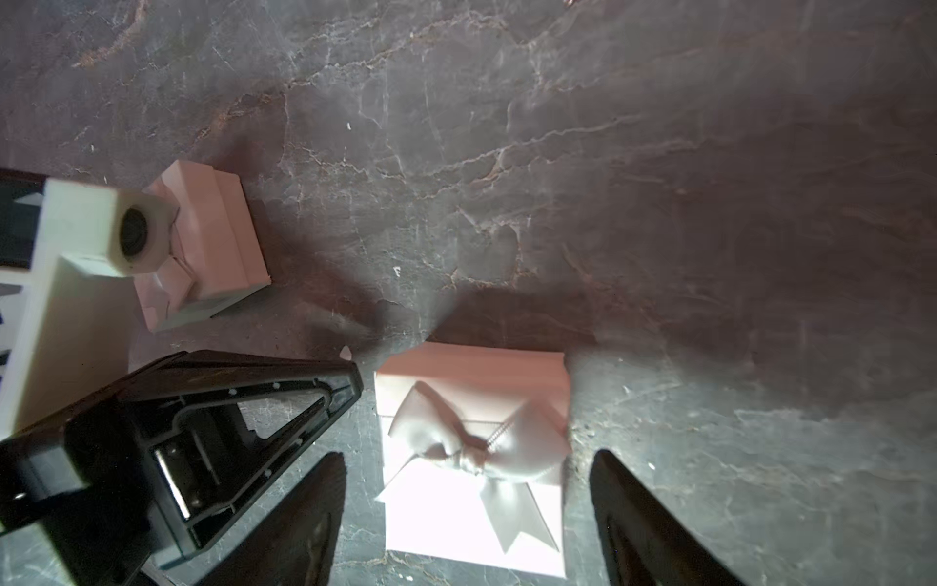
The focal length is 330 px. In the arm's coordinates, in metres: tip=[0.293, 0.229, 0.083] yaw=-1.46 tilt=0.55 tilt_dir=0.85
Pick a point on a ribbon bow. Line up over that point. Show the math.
Ribbon bow: pixel (525, 448)
Spot straight below the gripper: (491, 434)
Gap right in the picture ≈ 0.012 m
Gap up in the picture ≈ -0.002 m
Picture right, in the arm's axes = (cos(yaw), sin(yaw)) = (cos(-1.46), sin(-1.46)) = (0.111, -0.994)
Picture up, in the arm's axes = (-sin(yaw), cos(yaw)) = (0.994, 0.111)
Move = gap right × picture right + gap up × picture up = 0.012 × (0.111, -0.994) + (-0.002) × (0.994, 0.111) = (-0.001, -0.012) m
Goal = tip + move = (0.293, 0.229) + (-0.001, -0.012) = (0.292, 0.217) m
Distance to move = √((-0.001)² + (-0.012)²) = 0.012 m
Lined up to begin with (within 0.02 m)? 0.012 < 0.02, so yes
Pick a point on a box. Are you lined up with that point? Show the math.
Box: pixel (486, 381)
Spot straight below the gripper: (491, 434)
Gap right in the picture ≈ -0.004 m
Gap up in the picture ≈ 0.017 m
Picture right, in the arm's axes = (cos(yaw), sin(yaw)) = (cos(-1.46), sin(-1.46)) = (0.111, -0.994)
Picture up, in the arm's axes = (-sin(yaw), cos(yaw)) = (0.994, 0.111)
Move = gap right × picture right + gap up × picture up = -0.004 × (0.111, -0.994) + 0.017 × (0.994, 0.111) = (0.016, 0.006) m
Goal = tip + move = (0.293, 0.229) + (0.016, 0.006) = (0.309, 0.235) m
Distance to move = √(0.016² + 0.006²) = 0.017 m
Lined up (within 0.02 m)? 0.017 < 0.02, so yes
